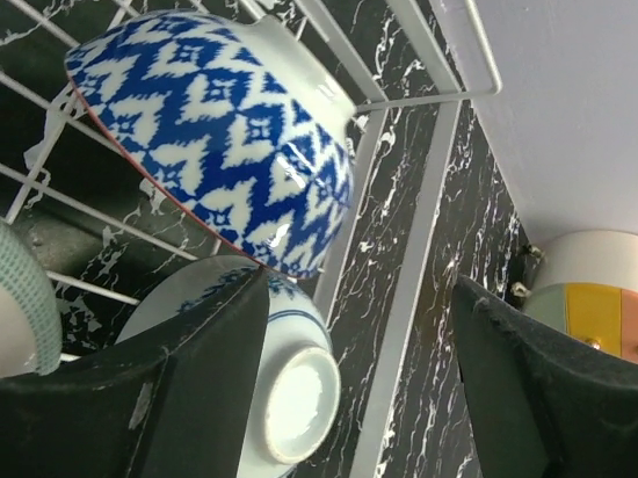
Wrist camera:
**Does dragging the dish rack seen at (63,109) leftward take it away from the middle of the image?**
yes

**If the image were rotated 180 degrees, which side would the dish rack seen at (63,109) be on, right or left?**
right

